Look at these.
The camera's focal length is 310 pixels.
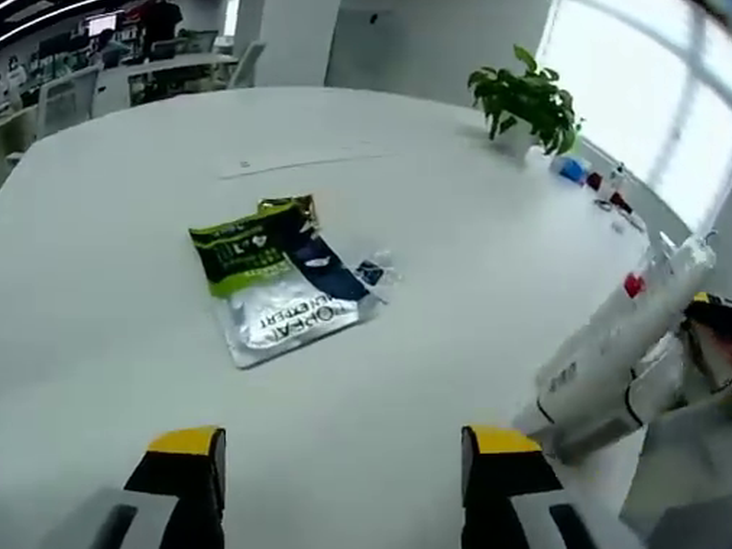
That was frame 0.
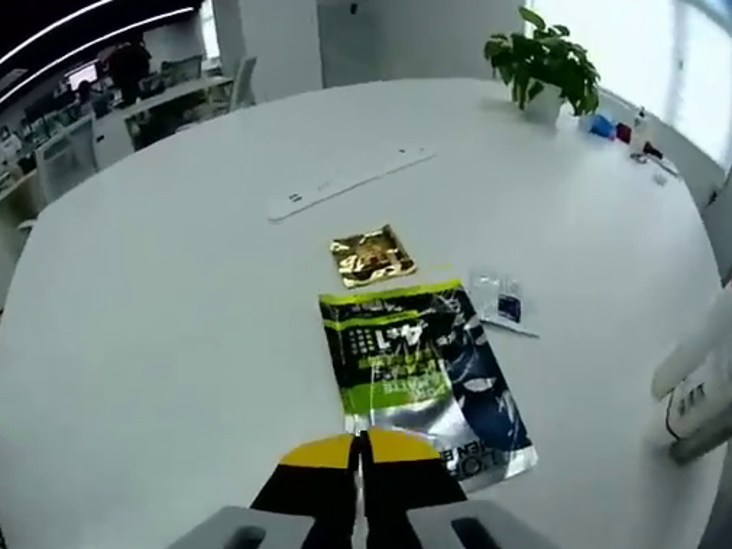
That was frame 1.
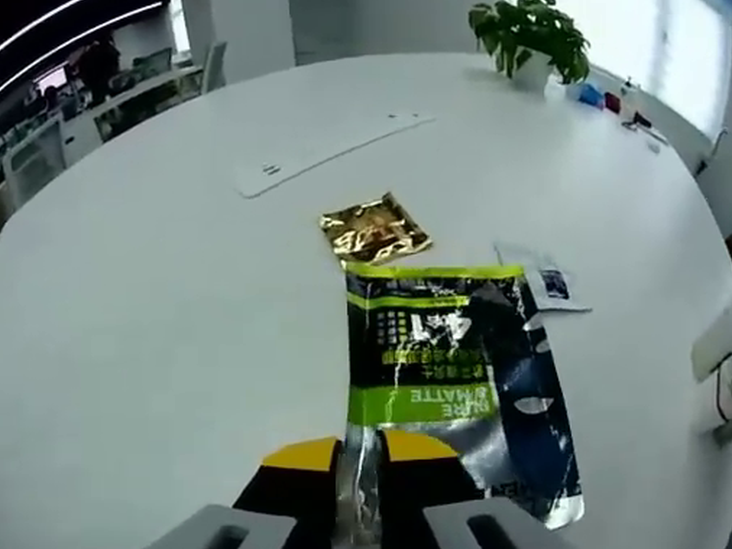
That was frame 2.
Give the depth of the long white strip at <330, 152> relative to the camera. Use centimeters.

Close to 30.7 centimeters.

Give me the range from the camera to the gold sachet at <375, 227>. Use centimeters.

21.7 centimeters or so.

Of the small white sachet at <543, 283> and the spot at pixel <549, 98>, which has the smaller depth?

The small white sachet at <543, 283>, I think.

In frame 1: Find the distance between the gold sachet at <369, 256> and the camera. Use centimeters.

27.2 centimeters or so.

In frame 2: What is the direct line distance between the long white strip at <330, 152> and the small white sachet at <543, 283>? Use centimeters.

Straight line: 24.1 centimeters.

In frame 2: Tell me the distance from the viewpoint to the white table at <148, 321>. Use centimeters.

I'd estimate 16.5 centimeters.

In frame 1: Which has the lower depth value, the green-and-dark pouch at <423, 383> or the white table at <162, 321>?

I'd say the green-and-dark pouch.

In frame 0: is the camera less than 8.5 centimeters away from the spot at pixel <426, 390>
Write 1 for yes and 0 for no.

0

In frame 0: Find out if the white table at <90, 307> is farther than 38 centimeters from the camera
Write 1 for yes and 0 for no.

0

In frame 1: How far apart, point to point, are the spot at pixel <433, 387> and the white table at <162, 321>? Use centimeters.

Close to 22.3 centimeters.

